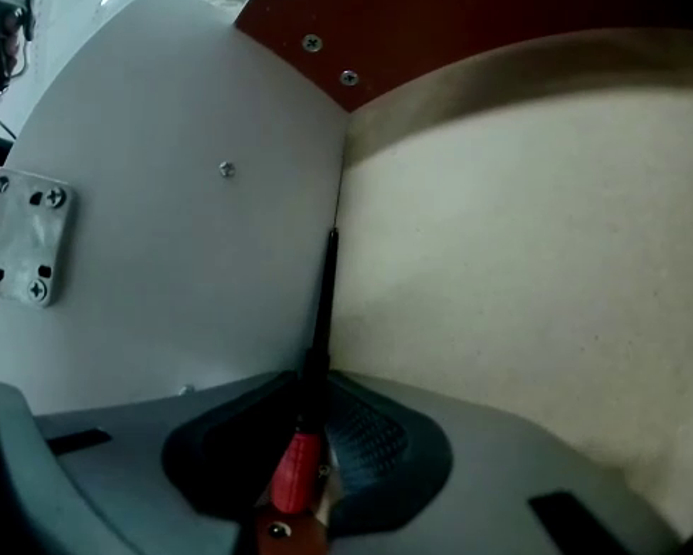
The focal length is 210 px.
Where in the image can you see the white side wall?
(180, 252)

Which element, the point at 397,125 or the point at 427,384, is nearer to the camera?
the point at 427,384

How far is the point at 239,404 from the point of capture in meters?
0.07

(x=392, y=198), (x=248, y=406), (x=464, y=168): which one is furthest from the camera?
(x=392, y=198)

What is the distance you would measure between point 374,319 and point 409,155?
0.09 metres

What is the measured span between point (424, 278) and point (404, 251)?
17mm

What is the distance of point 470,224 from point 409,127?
71 mm

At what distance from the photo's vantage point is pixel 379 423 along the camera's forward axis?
69mm

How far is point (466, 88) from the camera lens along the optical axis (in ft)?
0.29

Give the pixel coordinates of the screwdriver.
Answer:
(295,466)

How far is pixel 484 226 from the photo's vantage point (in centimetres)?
8.2

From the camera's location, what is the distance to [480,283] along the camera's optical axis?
8.2 cm

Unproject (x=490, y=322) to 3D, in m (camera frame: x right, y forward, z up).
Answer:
(0.056, 0.078, -0.017)

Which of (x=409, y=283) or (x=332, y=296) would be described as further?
(x=332, y=296)

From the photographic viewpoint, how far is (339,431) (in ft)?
0.31

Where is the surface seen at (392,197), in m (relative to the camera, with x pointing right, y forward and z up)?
(0.026, 0.115, 0.044)

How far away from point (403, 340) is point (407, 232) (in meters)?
0.05

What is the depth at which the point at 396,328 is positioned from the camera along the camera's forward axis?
10.3cm

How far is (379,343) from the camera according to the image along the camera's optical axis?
0.11 meters
